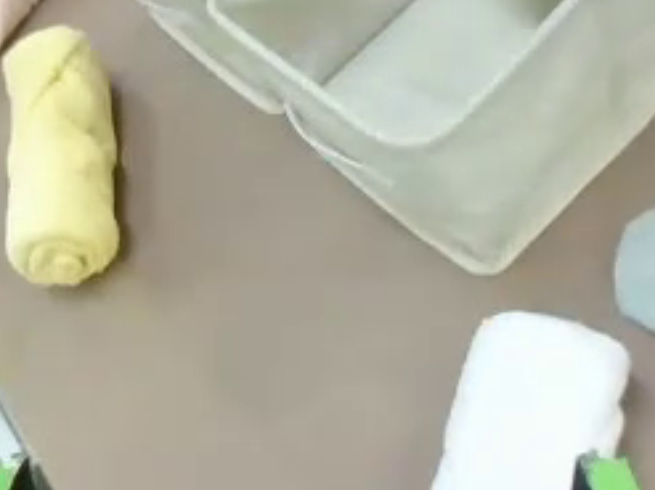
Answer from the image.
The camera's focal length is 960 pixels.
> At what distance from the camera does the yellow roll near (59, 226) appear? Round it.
66 cm
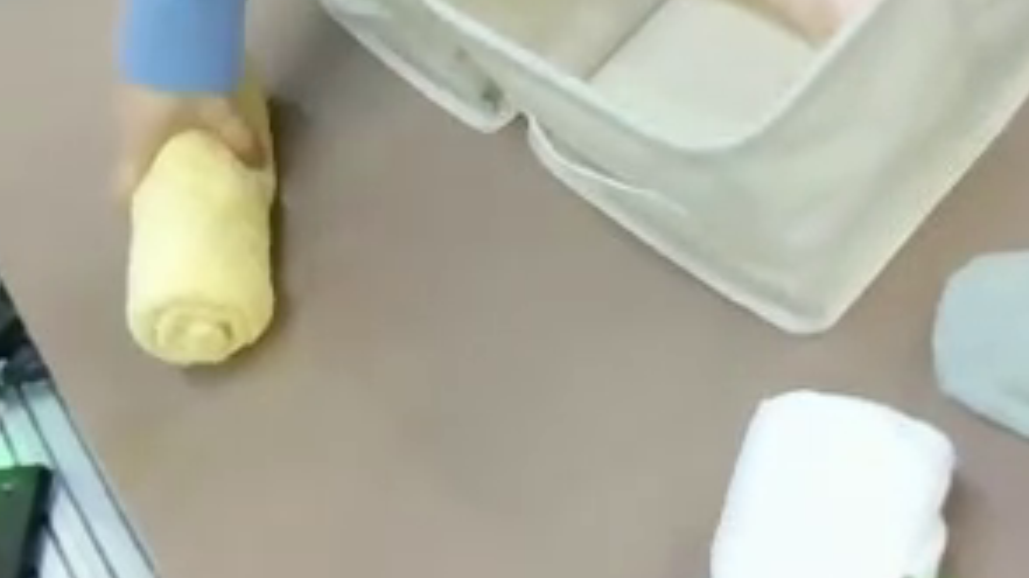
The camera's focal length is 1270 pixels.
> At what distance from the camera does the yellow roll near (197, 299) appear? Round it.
66 cm
